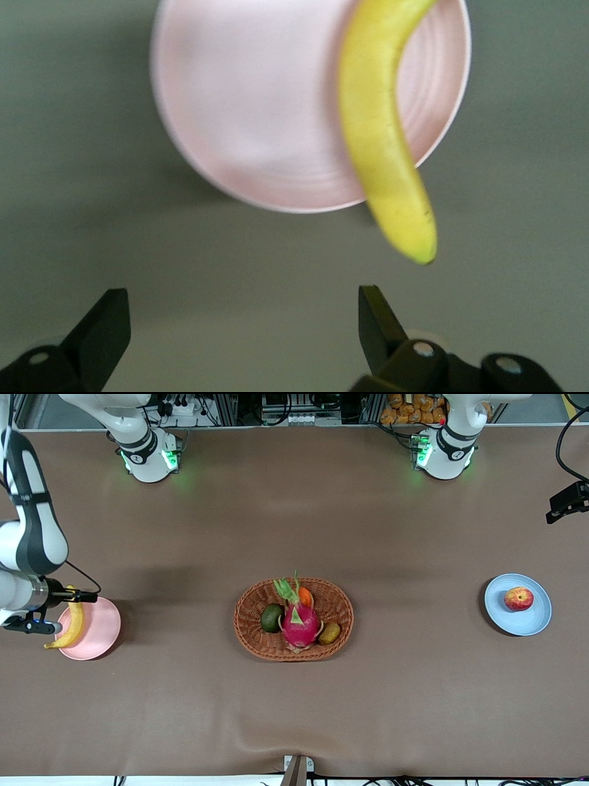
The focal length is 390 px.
Lining my fingers up with the banana located at <381, 101> takes a sideways move of 3.1 inches to the right.
The pink plate located at <248, 80> sits 5.9 inches from the gripper's fingertips.
For the jaws to point directly at the banana located at <381, 101>, the camera frame direction is up.
Along where the gripper points, the separation between its tips and the banana located at <381, 101> is 3.3 inches.
